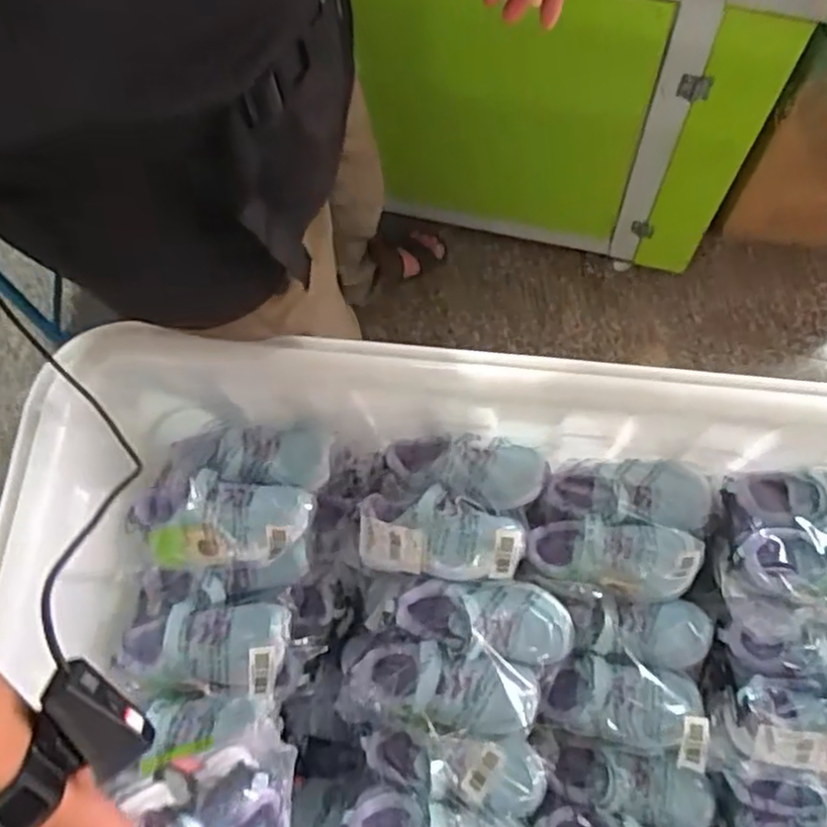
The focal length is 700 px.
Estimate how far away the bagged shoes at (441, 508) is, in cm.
77.5
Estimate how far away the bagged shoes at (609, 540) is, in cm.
77.1
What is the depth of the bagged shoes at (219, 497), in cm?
75.0
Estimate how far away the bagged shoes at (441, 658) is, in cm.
75.2
